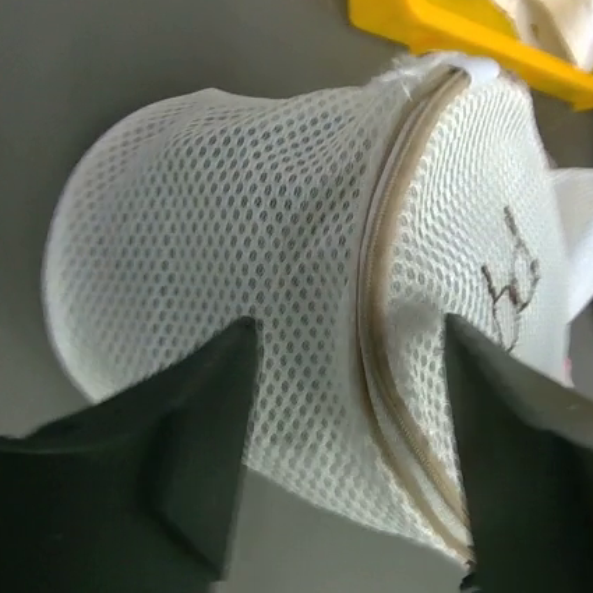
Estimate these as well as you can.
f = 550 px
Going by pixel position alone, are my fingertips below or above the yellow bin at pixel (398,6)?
Below
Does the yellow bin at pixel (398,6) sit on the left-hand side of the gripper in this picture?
No
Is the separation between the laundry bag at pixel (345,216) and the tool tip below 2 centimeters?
No
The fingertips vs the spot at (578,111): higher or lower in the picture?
Lower
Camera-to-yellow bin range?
Roughly 29.6 centimeters
